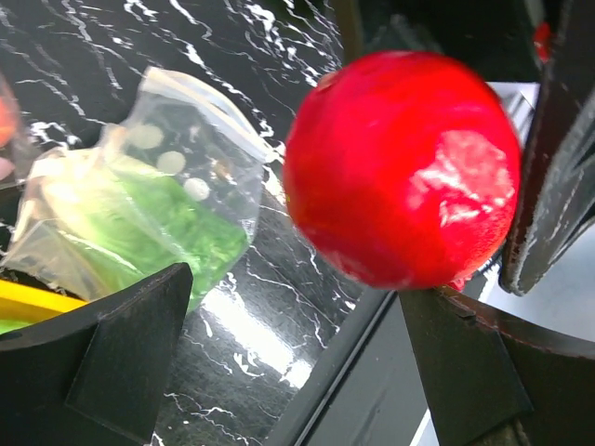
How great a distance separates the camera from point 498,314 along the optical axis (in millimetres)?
93

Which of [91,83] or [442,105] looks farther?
[91,83]

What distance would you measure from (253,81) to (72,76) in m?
0.203

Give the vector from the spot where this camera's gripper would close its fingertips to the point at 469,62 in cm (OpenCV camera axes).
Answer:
(7.4, -8.8, 0.2)

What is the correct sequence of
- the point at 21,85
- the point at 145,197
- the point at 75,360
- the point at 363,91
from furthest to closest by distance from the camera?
the point at 21,85
the point at 145,197
the point at 363,91
the point at 75,360

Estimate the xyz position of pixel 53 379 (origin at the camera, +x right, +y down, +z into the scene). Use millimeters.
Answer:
(-45, 28, 66)

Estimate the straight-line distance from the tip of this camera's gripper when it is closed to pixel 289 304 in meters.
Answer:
0.286

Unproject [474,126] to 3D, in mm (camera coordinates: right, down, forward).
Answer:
(43, -24, 88)

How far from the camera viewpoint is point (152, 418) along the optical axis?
0.113m

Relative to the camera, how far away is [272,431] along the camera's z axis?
389mm

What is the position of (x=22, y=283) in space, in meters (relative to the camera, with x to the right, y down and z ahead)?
(-0.251, 0.052, 0.326)

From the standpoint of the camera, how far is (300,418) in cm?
40.5

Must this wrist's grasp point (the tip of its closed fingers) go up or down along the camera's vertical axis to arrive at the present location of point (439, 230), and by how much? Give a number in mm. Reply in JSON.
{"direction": "up", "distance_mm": 18}

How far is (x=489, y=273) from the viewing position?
0.561 m

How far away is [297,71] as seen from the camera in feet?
1.636

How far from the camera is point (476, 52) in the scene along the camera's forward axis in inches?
5.66

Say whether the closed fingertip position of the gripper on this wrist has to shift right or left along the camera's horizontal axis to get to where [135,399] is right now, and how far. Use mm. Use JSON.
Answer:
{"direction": "left", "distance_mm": 43}

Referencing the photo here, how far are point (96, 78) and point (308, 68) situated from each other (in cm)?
26.8

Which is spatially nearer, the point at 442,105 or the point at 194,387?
the point at 442,105

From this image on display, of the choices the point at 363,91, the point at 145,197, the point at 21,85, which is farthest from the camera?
the point at 21,85

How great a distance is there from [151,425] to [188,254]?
0.173 m

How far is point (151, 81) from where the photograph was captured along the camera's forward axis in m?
0.200

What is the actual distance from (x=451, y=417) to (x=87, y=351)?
0.094 meters

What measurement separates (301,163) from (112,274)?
0.240 meters

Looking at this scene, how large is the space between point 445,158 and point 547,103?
28mm

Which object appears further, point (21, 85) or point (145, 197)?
point (21, 85)

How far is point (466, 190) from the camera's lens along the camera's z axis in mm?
87
